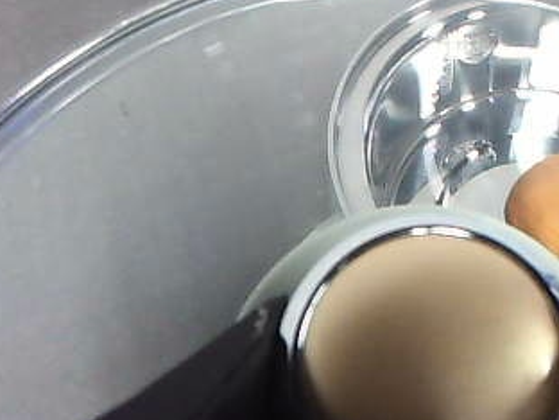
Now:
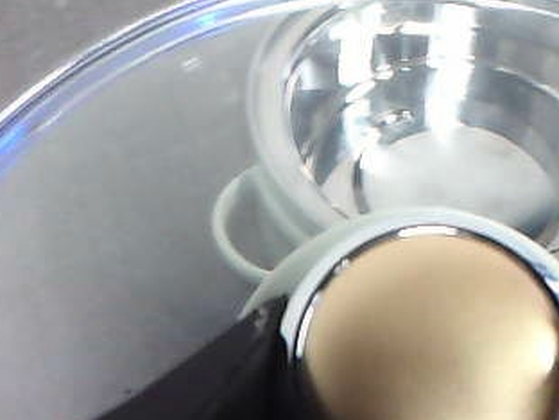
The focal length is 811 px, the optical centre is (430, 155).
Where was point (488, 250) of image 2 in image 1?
moved
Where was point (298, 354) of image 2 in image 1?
moved
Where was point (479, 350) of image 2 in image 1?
moved
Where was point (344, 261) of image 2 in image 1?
moved
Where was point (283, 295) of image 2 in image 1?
on the gripper
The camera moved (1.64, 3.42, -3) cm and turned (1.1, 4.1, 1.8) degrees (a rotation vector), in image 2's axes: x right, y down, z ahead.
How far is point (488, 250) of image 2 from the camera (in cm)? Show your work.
Match in image 1: it moved, so can't triangulate
Estimated depth: about 11.6 cm
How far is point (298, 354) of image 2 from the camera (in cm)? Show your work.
Match in image 1: it moved, so can't triangulate
Estimated depth: about 10.9 cm
